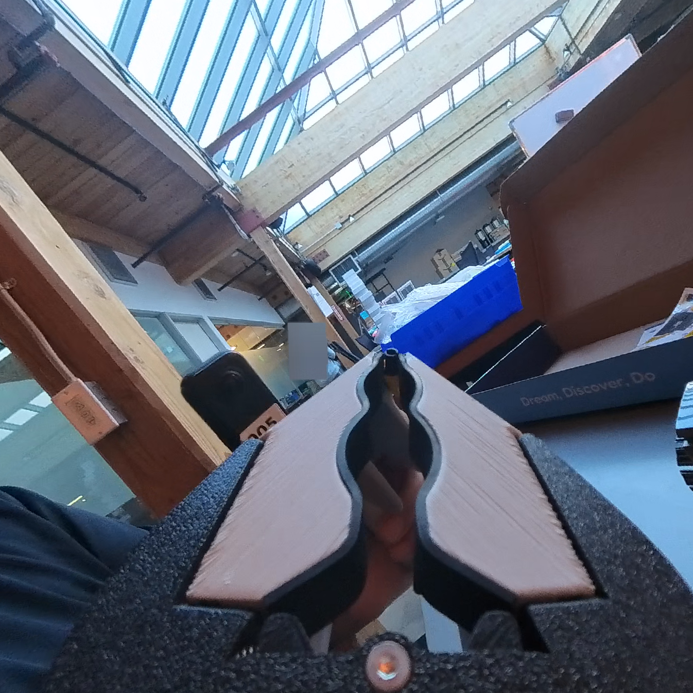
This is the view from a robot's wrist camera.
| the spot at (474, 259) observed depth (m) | 3.711 |
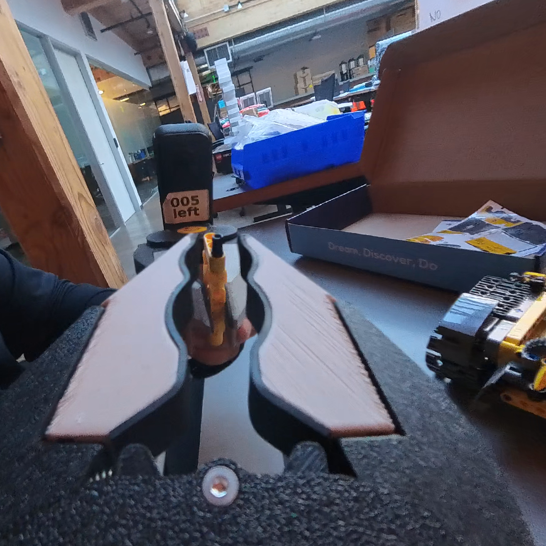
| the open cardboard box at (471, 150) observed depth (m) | 0.573 |
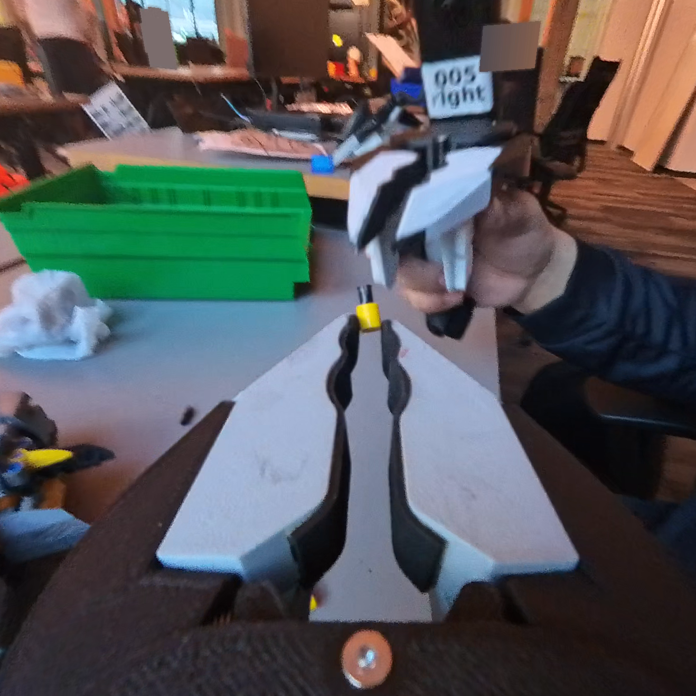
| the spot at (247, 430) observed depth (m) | 0.088 |
